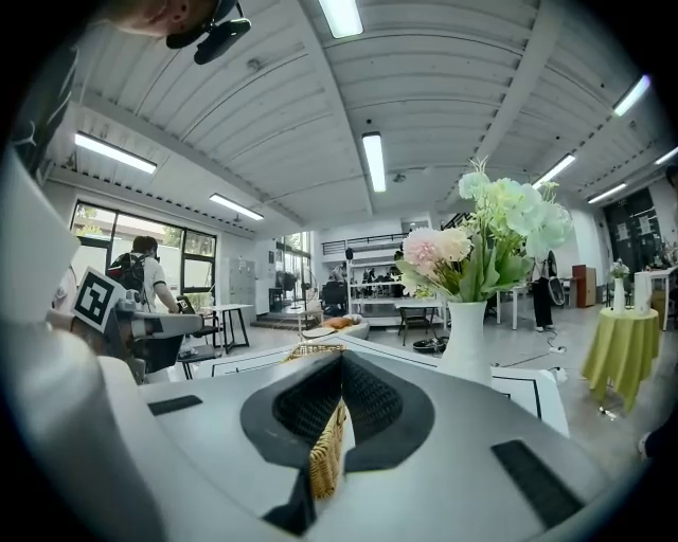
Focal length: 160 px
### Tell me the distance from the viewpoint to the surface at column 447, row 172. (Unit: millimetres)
Approximately 2326 millimetres.

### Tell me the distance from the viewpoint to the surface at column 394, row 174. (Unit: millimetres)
It's roughly 2527 millimetres from the lens.

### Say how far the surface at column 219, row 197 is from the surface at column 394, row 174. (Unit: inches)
Around 118.4 inches.

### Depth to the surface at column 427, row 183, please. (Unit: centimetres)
I'd say 275.2 centimetres.

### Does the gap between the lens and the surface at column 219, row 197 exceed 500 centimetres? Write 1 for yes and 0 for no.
0

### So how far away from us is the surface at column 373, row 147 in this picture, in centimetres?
Close to 152.8 centimetres.

